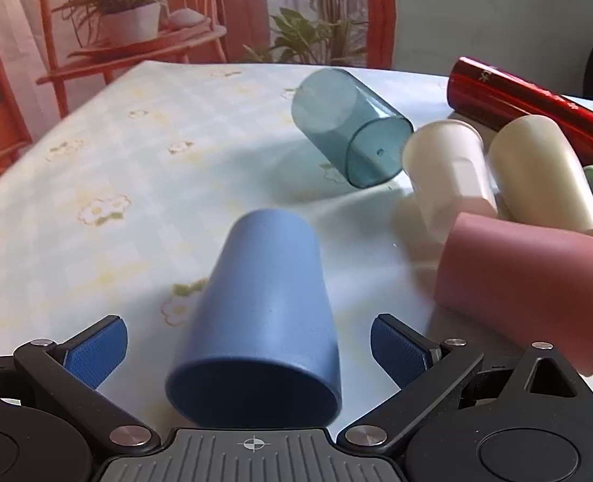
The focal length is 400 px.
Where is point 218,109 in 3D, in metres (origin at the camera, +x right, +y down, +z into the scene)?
(-0.083, -0.143, 0.412)

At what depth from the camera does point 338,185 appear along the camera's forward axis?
12.08 inches

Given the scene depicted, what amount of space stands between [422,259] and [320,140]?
124mm

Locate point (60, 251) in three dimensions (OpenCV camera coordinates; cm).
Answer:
(-17.5, 0.9, 26.2)

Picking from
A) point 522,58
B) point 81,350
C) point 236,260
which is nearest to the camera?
point 81,350

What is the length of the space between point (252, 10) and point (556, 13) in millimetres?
1076

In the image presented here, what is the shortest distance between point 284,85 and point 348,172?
0.22 metres

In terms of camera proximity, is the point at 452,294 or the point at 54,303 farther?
the point at 54,303

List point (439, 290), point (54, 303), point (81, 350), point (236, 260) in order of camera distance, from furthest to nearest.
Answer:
point (54, 303) → point (439, 290) → point (236, 260) → point (81, 350)

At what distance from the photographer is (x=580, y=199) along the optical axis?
20.4cm

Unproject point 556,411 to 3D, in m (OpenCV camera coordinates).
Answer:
(0.050, 0.032, 0.059)

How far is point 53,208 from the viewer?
300 millimetres

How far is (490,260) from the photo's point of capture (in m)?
0.18

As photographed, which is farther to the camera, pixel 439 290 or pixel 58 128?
pixel 58 128

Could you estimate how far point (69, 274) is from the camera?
0.806 ft

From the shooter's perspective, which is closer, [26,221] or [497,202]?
[497,202]

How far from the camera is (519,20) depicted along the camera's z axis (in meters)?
1.07

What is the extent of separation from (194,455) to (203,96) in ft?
1.48

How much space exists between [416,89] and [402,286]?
29.9 centimetres

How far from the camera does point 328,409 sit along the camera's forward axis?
0.420 feet

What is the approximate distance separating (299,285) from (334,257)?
0.09 metres

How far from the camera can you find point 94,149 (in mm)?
368

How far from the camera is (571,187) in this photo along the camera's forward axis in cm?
21.0
